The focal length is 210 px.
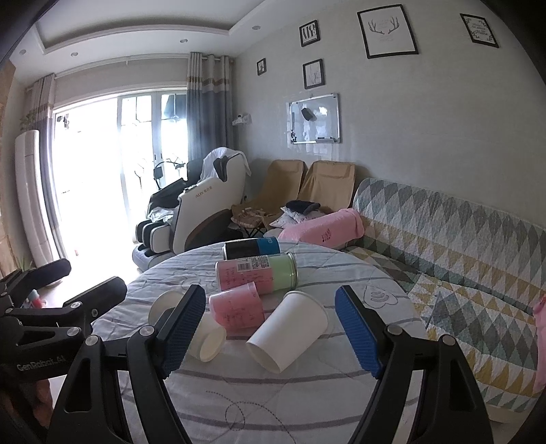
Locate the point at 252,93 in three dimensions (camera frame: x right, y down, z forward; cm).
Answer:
(-21.9, -172.7, 216.0)

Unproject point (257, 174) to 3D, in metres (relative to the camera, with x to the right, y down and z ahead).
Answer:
(-0.152, -0.735, 2.495)

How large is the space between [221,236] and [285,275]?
71.27 inches

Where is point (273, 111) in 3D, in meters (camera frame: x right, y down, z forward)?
(0.042, -1.317, 1.981)

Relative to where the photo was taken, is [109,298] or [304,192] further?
[304,192]

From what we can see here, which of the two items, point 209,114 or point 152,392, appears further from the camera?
point 209,114

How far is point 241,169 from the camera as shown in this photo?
82.88 inches

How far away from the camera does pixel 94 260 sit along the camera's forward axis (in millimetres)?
1892

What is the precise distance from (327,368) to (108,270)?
2.350 metres

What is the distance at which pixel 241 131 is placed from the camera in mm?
2542

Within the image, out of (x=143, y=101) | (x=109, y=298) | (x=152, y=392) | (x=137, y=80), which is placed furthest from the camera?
(x=143, y=101)

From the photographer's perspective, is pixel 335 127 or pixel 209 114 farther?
pixel 209 114

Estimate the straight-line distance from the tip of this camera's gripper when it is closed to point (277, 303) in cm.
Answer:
20.7

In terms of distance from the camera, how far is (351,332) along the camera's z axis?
8.8cm

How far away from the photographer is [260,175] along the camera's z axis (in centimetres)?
244.9

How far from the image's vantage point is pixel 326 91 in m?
1.421

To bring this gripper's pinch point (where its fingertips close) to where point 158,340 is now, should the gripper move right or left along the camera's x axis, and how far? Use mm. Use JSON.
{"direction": "left", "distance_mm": 45}

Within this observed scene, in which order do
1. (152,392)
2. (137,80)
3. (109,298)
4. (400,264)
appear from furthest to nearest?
(137,80) > (400,264) > (109,298) > (152,392)

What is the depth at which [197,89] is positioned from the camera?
2.093 m

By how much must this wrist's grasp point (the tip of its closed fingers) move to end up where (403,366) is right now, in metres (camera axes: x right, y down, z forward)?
(0.044, 0.008, -0.079)

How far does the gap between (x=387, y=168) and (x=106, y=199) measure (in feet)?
9.530

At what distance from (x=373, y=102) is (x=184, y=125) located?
2.312 m

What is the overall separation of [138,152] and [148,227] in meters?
1.232

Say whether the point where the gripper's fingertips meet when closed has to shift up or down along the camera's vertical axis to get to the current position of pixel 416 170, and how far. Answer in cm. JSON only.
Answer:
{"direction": "up", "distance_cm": 44.7}

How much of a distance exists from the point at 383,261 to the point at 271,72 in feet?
7.057

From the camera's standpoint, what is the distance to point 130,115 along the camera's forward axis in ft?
6.233

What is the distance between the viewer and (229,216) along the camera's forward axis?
204.9 centimetres
